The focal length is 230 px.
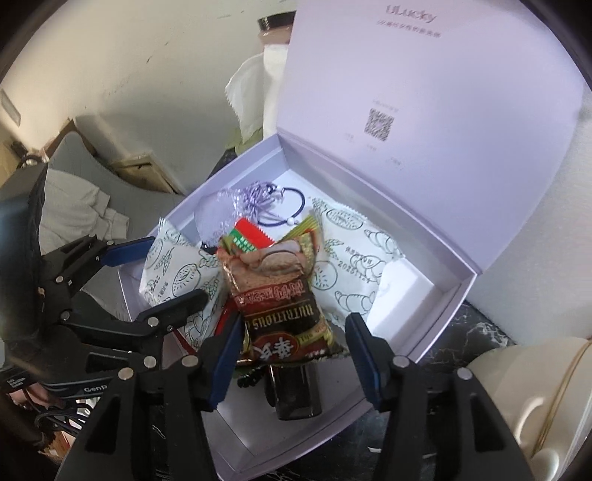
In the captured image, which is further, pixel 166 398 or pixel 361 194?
pixel 361 194

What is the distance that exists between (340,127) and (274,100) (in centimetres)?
10.0

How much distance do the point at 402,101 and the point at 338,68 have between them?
6.0 centimetres

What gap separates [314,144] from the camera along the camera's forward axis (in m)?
0.194

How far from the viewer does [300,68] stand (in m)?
0.165

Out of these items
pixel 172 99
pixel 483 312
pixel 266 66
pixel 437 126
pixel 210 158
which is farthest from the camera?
pixel 210 158

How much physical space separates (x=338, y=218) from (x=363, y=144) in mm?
61

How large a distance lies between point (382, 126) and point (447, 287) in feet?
0.442

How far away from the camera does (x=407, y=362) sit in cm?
6.9

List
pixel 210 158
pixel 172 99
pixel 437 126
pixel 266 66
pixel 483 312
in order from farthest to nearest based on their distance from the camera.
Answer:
1. pixel 210 158
2. pixel 172 99
3. pixel 266 66
4. pixel 483 312
5. pixel 437 126

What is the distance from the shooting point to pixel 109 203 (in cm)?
60.5

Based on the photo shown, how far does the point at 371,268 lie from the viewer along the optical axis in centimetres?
15.5

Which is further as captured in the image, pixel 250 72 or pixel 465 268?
pixel 250 72

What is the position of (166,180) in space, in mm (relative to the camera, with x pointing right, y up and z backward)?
(-484, 231, -743)

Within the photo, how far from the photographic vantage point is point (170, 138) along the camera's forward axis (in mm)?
531

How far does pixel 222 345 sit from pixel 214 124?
1.657ft

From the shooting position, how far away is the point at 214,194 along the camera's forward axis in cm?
21.0

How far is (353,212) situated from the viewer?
18.2 cm

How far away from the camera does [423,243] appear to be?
15.3cm

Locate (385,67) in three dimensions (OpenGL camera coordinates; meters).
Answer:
(0.060, 0.117, -0.112)

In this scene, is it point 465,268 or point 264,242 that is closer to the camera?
point 465,268

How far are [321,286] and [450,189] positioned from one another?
0.107 metres

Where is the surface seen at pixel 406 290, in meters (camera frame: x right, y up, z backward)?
(0.096, -0.042, -0.178)
